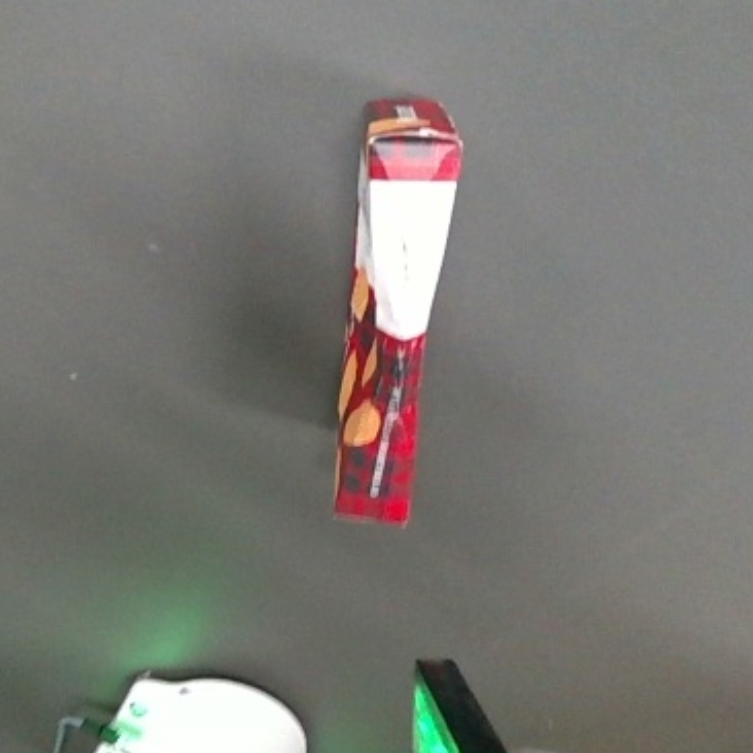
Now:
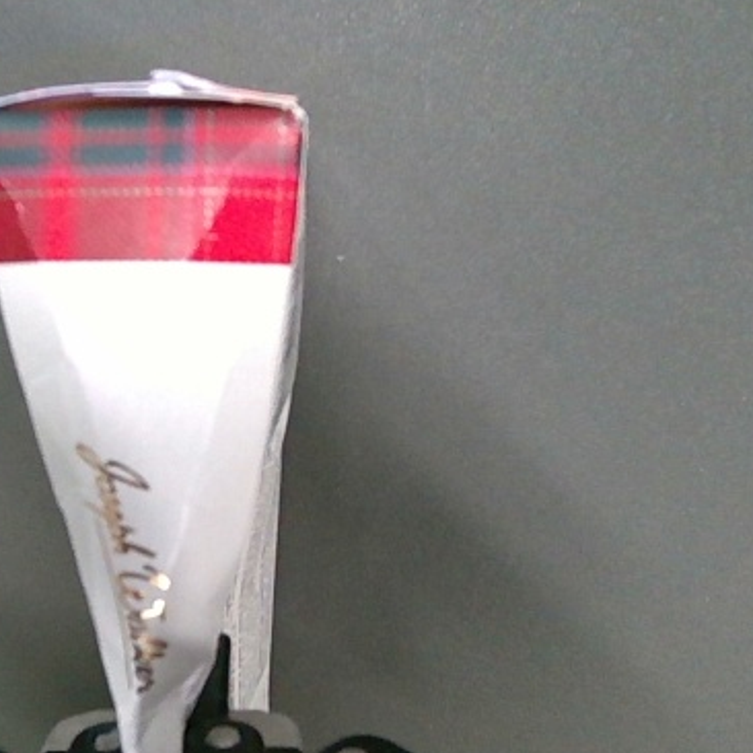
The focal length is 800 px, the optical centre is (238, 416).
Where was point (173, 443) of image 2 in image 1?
[388, 232]
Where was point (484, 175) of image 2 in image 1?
[479, 111]
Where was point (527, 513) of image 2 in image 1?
[508, 257]
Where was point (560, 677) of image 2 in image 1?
[529, 331]
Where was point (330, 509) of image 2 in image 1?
hidden
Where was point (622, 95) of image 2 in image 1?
[536, 71]
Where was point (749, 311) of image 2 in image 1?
[598, 157]
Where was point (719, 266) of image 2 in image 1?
[583, 139]
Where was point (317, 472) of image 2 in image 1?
hidden
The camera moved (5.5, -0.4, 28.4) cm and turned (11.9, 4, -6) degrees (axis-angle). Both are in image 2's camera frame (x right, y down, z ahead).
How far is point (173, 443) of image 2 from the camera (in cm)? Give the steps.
Match in image 1: (388, 232)
Lens distortion: small
With the camera's turn undone = (388, 232) rotated by (-11.9, -4, 6) degrees = (337, 415)
Shift in x = 337 - 173 = 164 px
Pixels from centre = 337 - 238 = 99 px
Depth = (focal length × move right - pixels from centre × move ahead) / shift = (800 × 5.5 - 99 × 28.4) / 164 = (4400 - 2811.6) / 164 = 1588.4 / 164 = 9.7 cm
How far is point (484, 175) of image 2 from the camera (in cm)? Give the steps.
Match in image 1: (479, 111)
Lens distortion: small
With the camera's turn undone = (479, 111) rotated by (-11.9, -4, 6) degrees = (429, 315)
Shift in y = 315 - 175 = 140 px
Pixels from centre = 315 - 416 = -101 px
Depth = (focal length × move down - pixels from centre × move ahead) / shift = (800 × (-0.4) - (-101) × 28.4) / 140 = (-320 - (-2868.4)) / 140 = 2548.4 / 140 = 18.2 cm
